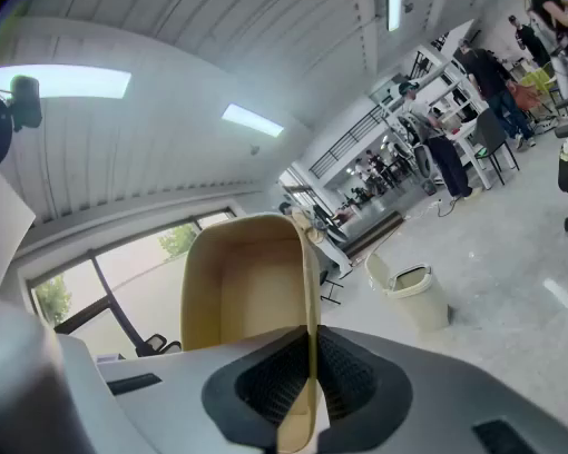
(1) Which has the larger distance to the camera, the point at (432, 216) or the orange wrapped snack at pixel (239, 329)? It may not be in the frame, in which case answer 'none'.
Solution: none
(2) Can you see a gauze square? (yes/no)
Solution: No
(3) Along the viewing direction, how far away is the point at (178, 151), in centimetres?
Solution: About 195 centimeters
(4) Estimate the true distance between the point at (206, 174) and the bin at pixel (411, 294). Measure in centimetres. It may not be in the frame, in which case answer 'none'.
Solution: About 304 centimeters
